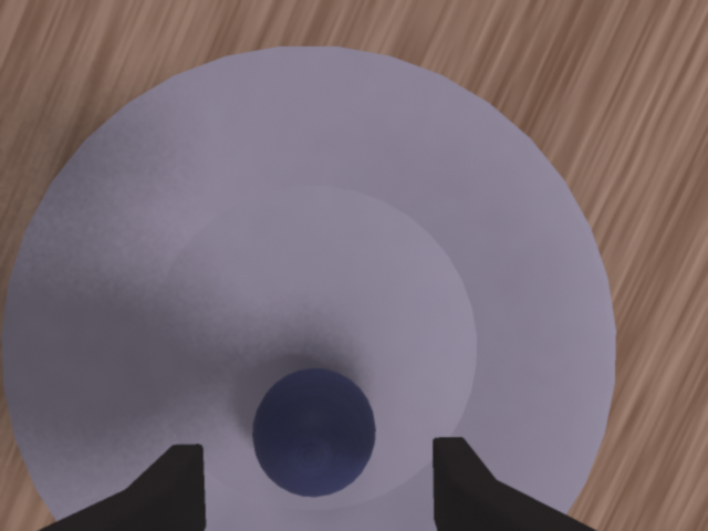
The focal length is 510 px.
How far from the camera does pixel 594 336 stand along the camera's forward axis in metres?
0.187

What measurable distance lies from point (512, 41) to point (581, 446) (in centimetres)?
15.6

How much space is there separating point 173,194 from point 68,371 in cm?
7.6

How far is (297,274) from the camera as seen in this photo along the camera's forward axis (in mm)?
197

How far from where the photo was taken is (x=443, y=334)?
19.9cm

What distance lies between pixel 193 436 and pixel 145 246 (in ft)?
0.250

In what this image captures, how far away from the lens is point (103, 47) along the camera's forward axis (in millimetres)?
196

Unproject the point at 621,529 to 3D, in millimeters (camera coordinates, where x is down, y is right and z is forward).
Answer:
(108, 109, 208)

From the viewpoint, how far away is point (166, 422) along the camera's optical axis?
0.200 metres

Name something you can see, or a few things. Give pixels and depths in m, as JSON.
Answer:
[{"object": "ball", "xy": [313, 433], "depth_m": 0.158}, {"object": "plate", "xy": [304, 267], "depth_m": 0.197}]

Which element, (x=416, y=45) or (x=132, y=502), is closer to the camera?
(x=132, y=502)

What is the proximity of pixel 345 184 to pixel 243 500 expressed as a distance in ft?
0.427

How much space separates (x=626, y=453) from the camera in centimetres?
20.7

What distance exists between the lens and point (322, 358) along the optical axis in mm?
199

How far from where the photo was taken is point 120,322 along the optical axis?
0.636ft

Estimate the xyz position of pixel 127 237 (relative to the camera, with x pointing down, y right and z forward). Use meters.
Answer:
(-0.010, -0.084, 0.190)

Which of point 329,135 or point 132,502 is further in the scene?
point 329,135
